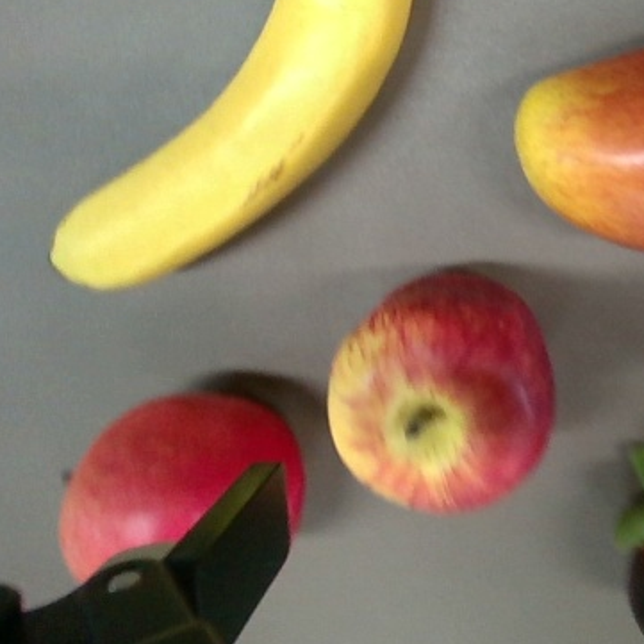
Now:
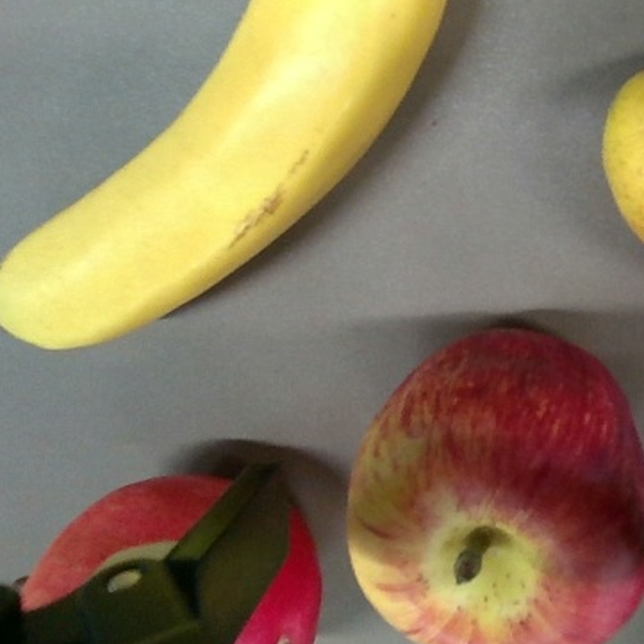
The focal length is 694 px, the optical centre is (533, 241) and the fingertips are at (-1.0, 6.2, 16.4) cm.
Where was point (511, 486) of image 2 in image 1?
[444, 367]
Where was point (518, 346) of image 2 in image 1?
[455, 281]
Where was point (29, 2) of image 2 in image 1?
[85, 23]
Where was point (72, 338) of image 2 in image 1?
[116, 277]
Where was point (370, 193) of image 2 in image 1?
[347, 171]
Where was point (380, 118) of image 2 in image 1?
[357, 113]
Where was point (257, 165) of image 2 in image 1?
[267, 143]
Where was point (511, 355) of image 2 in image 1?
[449, 285]
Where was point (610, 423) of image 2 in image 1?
[518, 329]
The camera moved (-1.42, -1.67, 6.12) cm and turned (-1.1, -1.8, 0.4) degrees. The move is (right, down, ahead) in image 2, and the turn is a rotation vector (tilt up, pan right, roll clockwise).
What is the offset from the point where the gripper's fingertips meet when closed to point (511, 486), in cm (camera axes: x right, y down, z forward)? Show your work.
Same point in image 1: (444, 367)
Lens distortion: small
With the camera's turn undone = (444, 367) rotated by (1.1, 1.8, -0.4) degrees = (467, 353)
Shift in y = 353 - 486 = -133 px
Pixels from centre = 353 - 241 = 112 px
Depth = (focal length × move down - pixels from centre × move ahead) / shift = (694 × (-1.67) - 112 × 6.12) / (-133) = (-1158.98 - 685.44) / (-133) = -1844.42 / (-133) = 13.9 cm
Right of the camera = (x - centre x) × depth / focal length = (511 - 533) × 13.9 / 694 = -0.4 cm
Down from the camera = (y - centre y) × depth / focal length = (486 - 241) × 13.9 / 694 = 4.9 cm
From the fingertips = (right, down, depth) - fingertips = (-0.4, 4.9, 13.9) - (-1.0, 6.2, 16.4) = (0.6, -1.3, -2.5) cm
Between the fingers? maybe
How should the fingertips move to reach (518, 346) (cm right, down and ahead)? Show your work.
Same point in image 1: (455, 281)
Lens distortion: small
With the camera's turn undone = (455, 281) rotated by (1.1, 1.8, -0.4) degrees = (477, 268)
Shift in y = 268 - 346 = -78 px
Pixels from centre = 268 - 241 = 27 px
Depth = (focal length × move down - pixels from centre × move ahead) / shift = (694 × (-1.67) - 27 × 6.12) / (-78) = (-1158.98 - 165.24) / (-78) = -1324.22 / (-78) = 17.0 cm
Right of the camera = (x - centre x) × depth / focal length = (518 - 533) × 17.0 / 694 = -0.4 cm
Down from the camera = (y - centre y) × depth / focal length = (346 - 241) × 17.0 / 694 = 2.6 cm
From the fingertips = (right, down, depth) - fingertips = (-0.4, 2.6, 17.0) - (-1.0, 6.2, 16.4) = (0.6, -3.6, 0.6) cm
Between the fingers? no
